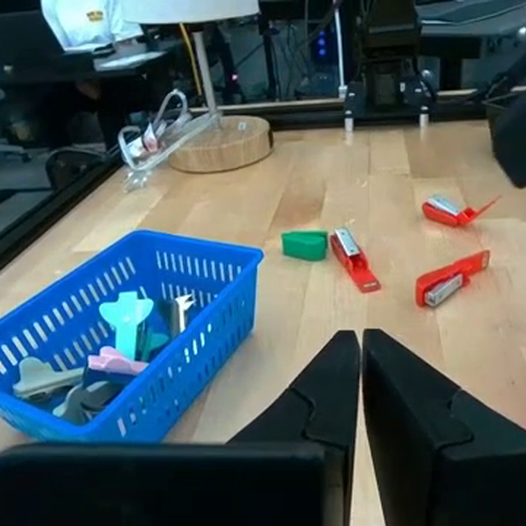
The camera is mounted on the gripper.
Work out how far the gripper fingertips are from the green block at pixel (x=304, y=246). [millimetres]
roughly 294 millimetres
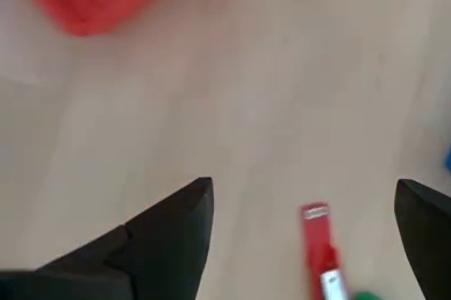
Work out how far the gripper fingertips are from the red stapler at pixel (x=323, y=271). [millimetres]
roughly 125 millimetres
